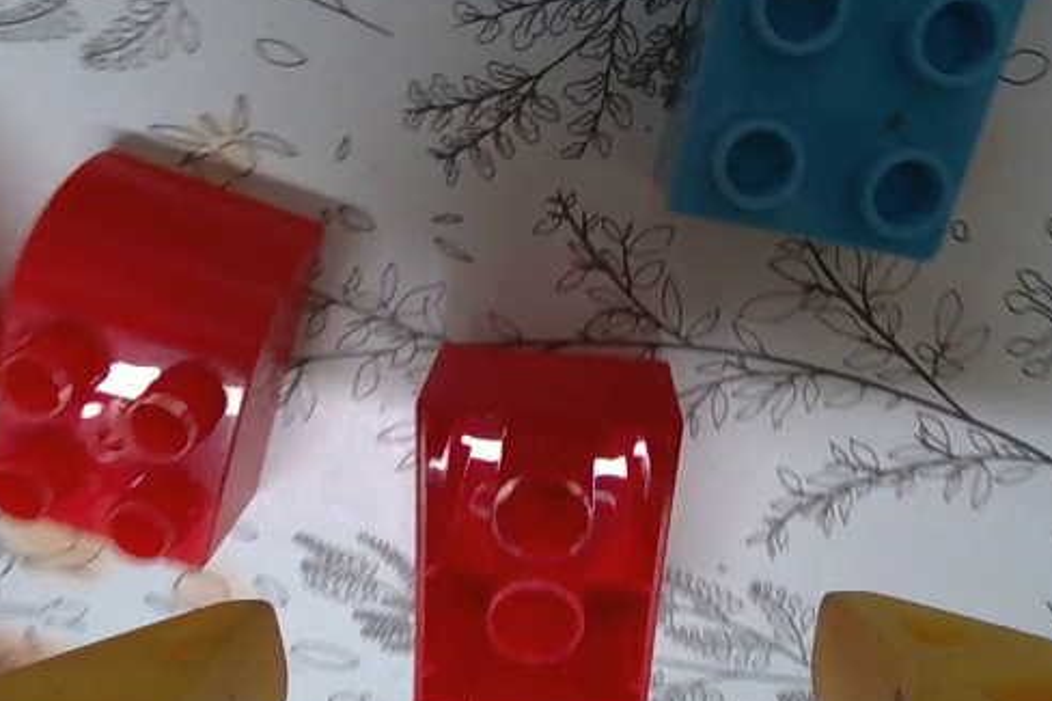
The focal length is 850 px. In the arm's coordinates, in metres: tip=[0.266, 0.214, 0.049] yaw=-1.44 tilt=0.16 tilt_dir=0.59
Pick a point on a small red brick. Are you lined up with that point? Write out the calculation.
Small red brick: pixel (542, 533)
Where the gripper would land: (555, 564)
Gap right in the image ~ -0.001 m
Gap up in the image ~ 0.005 m
Image right, in the arm's axes = (cos(yaw), sin(yaw)) = (cos(-1.44), sin(-1.44)) = (0.130, -0.991)
Image up, in the arm's axes = (-sin(yaw), cos(yaw)) = (0.991, 0.130)
Move = gap right * image right + gap up * image up = -0.001 * (0.130, -0.991) + 0.005 * (0.991, 0.130) = (0.005, 0.002) m
Target = tip + move = (0.266, 0.214) + (0.005, 0.002) = (0.271, 0.216) m
Distance to move = sqrt(0.005**2 + 0.002**2) = 0.005 m
Lined up (within 0.02 m)? 0.005 < 0.02, so yes
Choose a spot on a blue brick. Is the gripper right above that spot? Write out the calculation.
Blue brick: pixel (871, 5)
Where the gripper would land: (555, 564)
Gap right in the image ~ 0.033 m
Gap up in the image ~ 0.066 m
Image right, in the arm's axes = (cos(yaw), sin(yaw)) = (cos(-1.44), sin(-1.44)) = (0.130, -0.991)
Image up, in the arm's axes = (-sin(yaw), cos(yaw)) = (0.991, 0.130)
Move = gap right * image right + gap up * image up = 0.033 * (0.130, -0.991) + 0.066 * (0.991, 0.130) = (0.070, -0.024) m
Target = tip + move = (0.266, 0.214) + (0.070, -0.024) = (0.336, 0.190) m
Distance to move = sqrt(0.070**2 + (-0.024)**2) = 0.074 m
Lined up (within 0.02 m)? 0.074 >= 0.02, so no
